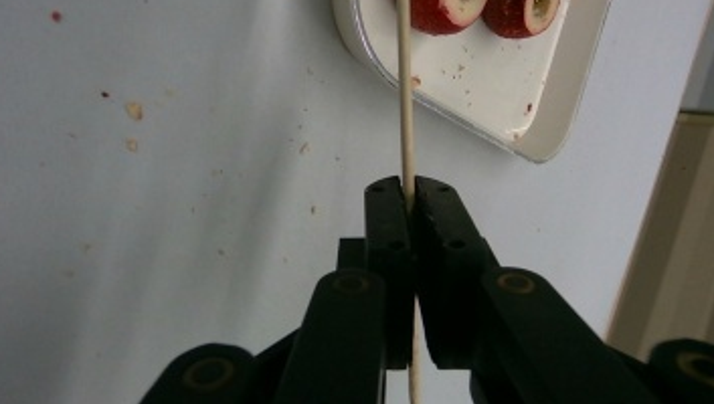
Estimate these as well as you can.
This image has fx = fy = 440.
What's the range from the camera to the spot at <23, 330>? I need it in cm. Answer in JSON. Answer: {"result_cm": 9.9}
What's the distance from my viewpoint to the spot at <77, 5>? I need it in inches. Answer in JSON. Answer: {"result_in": 3.6}
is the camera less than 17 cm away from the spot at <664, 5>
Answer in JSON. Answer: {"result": false}
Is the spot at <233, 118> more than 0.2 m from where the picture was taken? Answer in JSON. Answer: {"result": false}
